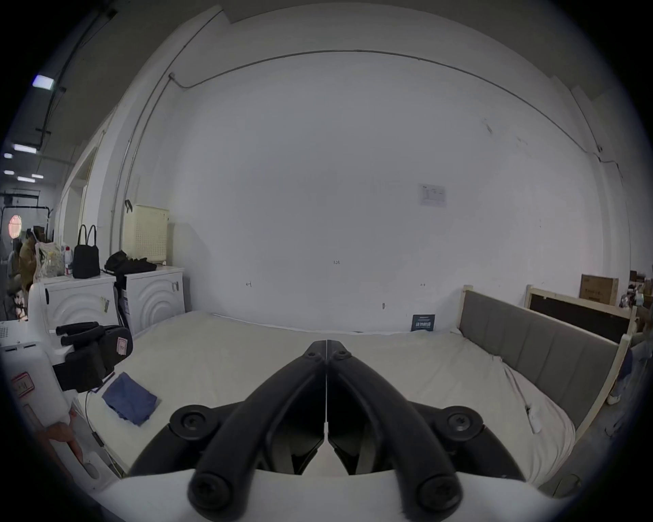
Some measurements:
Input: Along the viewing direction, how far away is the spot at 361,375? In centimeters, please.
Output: 7cm
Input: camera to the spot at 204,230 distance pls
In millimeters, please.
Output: 1409mm
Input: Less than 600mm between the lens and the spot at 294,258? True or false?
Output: false
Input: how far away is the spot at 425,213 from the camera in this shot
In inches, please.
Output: 48in
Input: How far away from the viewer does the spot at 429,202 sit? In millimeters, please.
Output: 1203mm
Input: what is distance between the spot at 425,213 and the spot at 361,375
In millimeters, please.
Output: 1376mm
